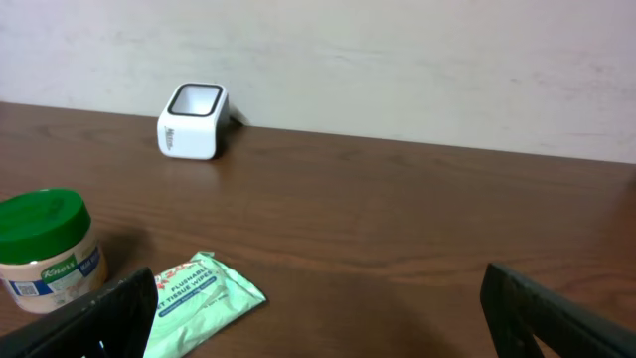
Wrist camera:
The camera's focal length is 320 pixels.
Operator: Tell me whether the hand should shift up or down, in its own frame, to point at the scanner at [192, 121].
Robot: In the gripper's frame, pointing straight at the scanner at [192, 121] requires the gripper to move down.
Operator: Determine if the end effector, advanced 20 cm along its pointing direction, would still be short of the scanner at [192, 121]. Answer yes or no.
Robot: yes
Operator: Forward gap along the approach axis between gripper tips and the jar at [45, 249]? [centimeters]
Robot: Around 11.1 cm forward.
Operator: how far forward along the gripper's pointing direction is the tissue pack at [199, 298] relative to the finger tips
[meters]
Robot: Something like 0.115 m.
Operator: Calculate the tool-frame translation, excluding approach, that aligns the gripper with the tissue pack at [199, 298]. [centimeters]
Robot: Move the gripper 9.1 cm to the left and 11.8 cm down.
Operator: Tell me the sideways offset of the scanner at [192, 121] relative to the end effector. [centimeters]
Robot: About 17.9 cm to the left.
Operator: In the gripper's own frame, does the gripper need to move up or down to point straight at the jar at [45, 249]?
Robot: In gripper coordinates, the vertical direction toward the jar at [45, 249] is down.
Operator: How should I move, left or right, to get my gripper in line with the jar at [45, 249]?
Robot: left
